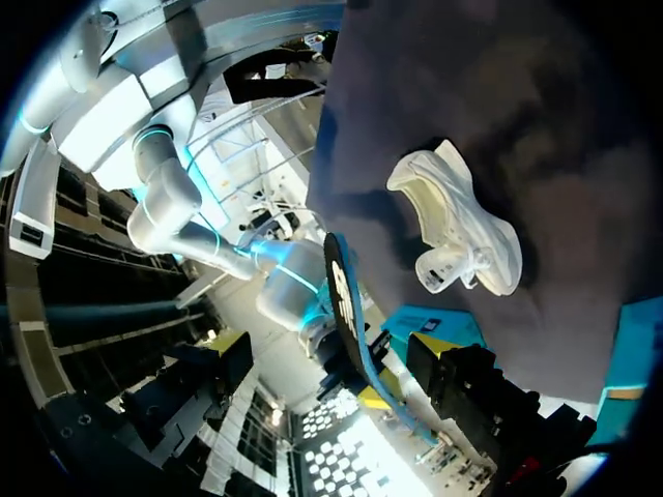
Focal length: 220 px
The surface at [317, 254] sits 0.510 m from the camera.
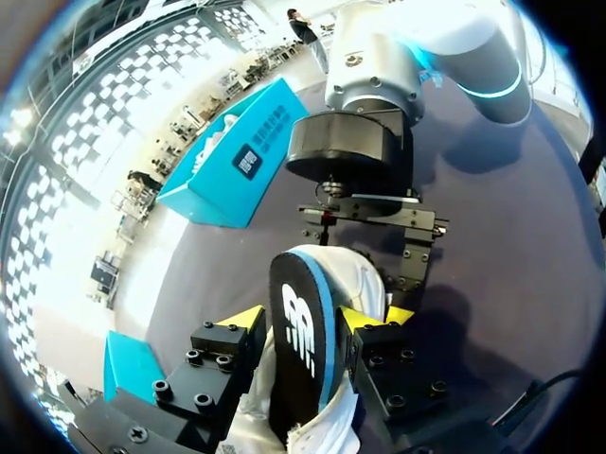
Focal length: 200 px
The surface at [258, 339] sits 0.095 m from the camera.
